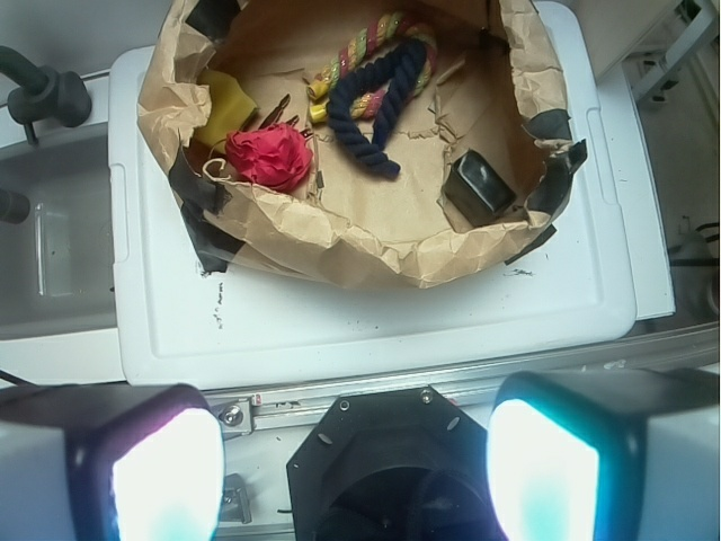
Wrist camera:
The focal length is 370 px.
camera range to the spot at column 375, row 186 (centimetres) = 29
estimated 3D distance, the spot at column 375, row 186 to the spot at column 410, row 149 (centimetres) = 4
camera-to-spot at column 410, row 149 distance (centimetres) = 29
